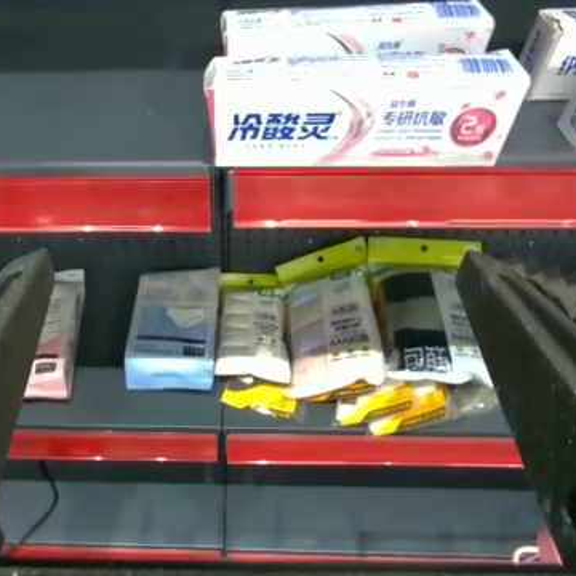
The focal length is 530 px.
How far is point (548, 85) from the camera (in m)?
0.402
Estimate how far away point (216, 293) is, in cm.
76.4
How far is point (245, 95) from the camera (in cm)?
31.2
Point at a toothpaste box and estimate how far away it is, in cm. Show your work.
Position in the image: (304, 111)
Edges: (211, 115), (519, 108)
Size in pixels = √((519 − 211)² + (115 − 108)²) = 308 px
Actual size ≈ 18.8 cm
Depth = focal length × actual size ÷ size in pixels = 530 × 18.8 ÷ 308 = 32.4 cm
